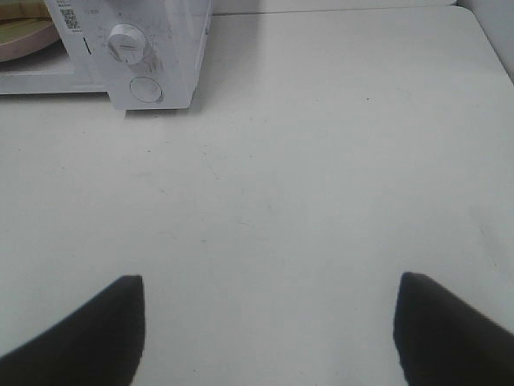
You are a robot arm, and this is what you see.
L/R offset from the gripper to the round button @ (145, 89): 13.5 cm left
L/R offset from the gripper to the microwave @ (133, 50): 13.1 cm left
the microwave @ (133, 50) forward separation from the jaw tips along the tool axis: 36.9 cm
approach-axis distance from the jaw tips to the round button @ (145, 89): 41.4 cm
